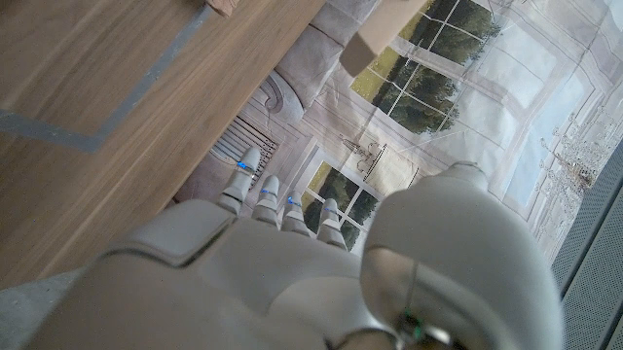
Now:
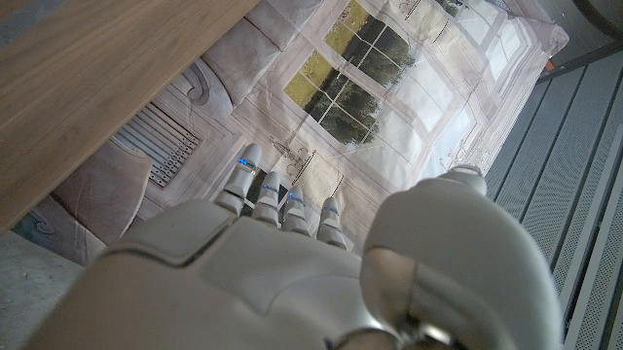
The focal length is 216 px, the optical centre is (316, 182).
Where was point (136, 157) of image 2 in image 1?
[229, 165]
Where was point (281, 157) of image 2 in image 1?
[351, 153]
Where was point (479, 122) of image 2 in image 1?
[598, 88]
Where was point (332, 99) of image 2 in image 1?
[401, 88]
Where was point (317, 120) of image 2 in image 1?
[386, 112]
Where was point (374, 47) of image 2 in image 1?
[447, 23]
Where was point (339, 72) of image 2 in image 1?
[407, 59]
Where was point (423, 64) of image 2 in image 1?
[513, 30]
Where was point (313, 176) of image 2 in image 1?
[386, 170]
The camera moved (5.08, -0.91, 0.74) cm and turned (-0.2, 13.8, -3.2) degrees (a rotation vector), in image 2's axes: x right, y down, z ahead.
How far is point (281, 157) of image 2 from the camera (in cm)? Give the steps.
In image 1: (351, 153)
Lens distortion: small
With the camera's turn undone = (351, 153) rotated by (0.2, -13.8, 3.2) degrees = (300, 153)
Parallax in x = 300 − 281 = 19 px
Pixels from centre = 300 − 316 = -16 px
Depth = (focal length × move right − pixels from centre × move ahead) ÷ parallax = (216 × 5.08 − (-16) × 0.74) ÷ 19 = (1097.28 − (-11.84)) ÷ 19 = 1109.12 ÷ 19 = 58.4 cm
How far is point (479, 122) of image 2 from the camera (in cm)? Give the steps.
In image 1: (598, 88)
Lens distortion: small, but non-square pixels can throw off triangulation
Depth by eye ≈ 74.0 cm
